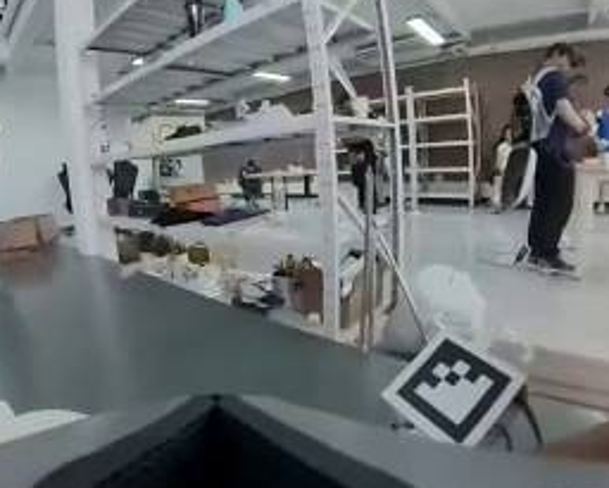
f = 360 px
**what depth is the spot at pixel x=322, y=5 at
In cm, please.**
111.5 centimetres

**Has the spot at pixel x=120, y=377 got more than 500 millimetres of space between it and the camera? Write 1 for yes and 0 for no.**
1

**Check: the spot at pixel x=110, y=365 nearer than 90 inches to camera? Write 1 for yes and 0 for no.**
1

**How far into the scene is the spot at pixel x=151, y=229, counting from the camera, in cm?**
185.5 centimetres

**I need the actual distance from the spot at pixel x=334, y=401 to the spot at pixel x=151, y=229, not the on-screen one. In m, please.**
1.402 metres

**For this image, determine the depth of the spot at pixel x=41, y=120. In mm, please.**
4465 millimetres

